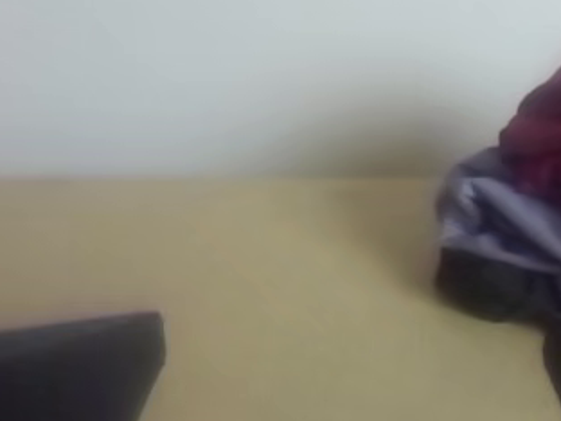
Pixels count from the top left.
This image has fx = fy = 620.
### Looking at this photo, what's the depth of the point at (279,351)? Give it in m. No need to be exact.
0.34 metres

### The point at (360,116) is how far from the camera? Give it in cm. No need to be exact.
67 centimetres

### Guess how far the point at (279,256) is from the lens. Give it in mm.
446 millimetres

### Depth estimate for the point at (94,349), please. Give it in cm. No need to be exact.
9 centimetres

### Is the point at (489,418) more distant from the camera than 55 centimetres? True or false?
false

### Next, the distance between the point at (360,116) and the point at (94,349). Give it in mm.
604 millimetres

